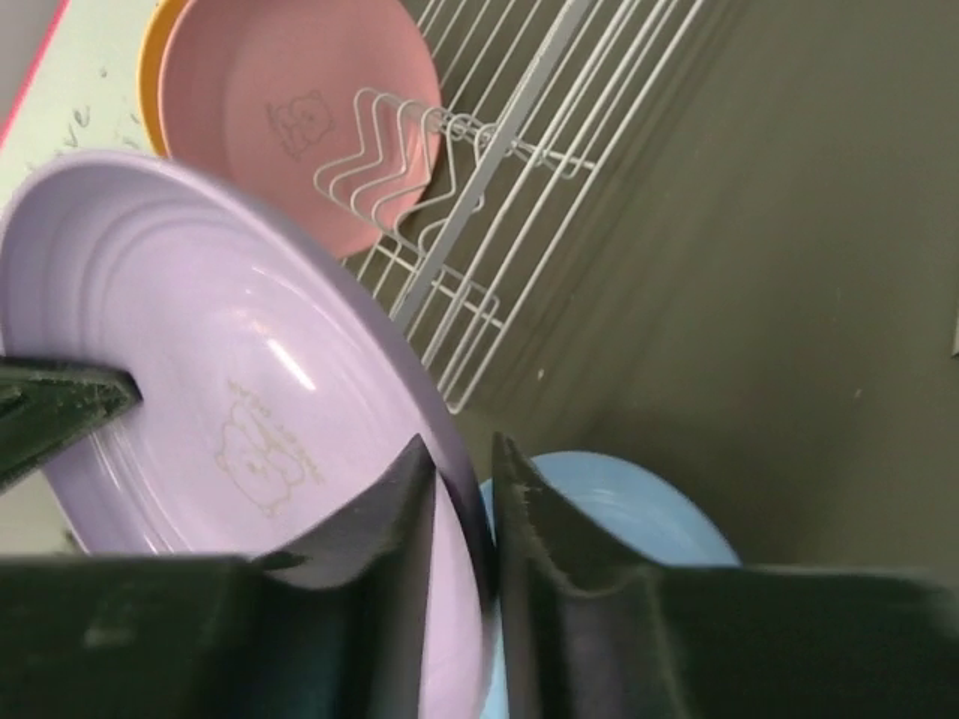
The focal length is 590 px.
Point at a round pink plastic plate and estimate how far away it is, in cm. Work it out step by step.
Location: (261, 75)
Opposite edges: (162, 128), (421, 128)
Apparent size = 421 - 162 = 259 px
True size ≈ 17.9 cm
Distance from the camera = focal length * true size / apparent size = 590 * 17.9 / 259 = 40.8 cm
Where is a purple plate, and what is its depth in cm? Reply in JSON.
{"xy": [285, 390], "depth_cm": 16.9}
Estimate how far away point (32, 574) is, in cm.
3.4
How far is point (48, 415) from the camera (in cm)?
20.3
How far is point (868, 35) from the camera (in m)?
0.291
